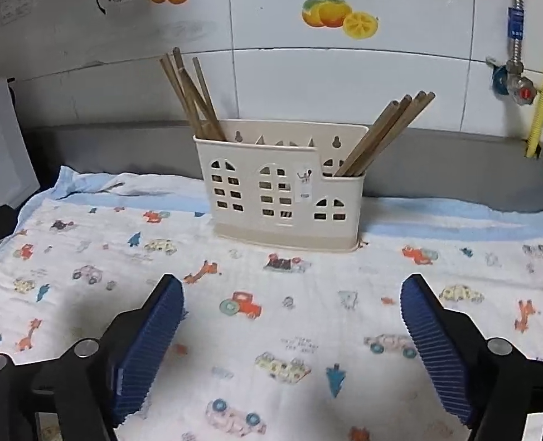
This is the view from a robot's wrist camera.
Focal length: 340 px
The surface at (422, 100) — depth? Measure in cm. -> 25.3cm
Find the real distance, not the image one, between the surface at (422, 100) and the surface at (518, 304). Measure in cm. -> 26.1cm
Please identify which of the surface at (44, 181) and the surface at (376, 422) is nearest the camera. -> The surface at (376, 422)
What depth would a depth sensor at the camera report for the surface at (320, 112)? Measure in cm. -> 46.7cm
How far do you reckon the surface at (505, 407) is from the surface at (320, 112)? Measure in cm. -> 45.7cm
